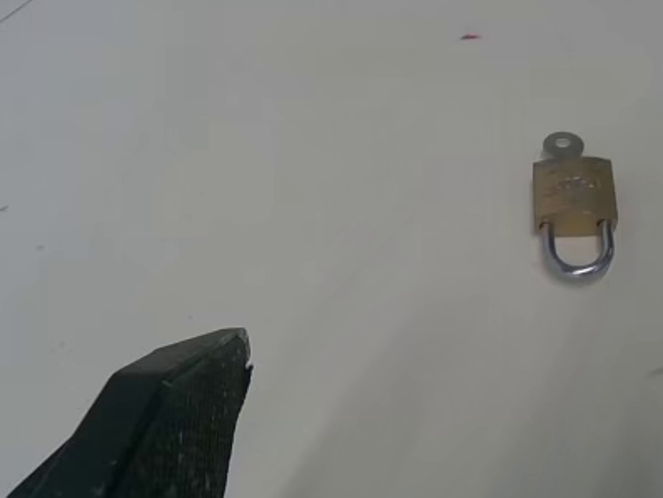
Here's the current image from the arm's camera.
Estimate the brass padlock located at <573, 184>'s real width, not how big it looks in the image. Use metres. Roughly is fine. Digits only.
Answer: 0.02
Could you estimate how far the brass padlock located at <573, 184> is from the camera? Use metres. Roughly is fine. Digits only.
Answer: 0.19
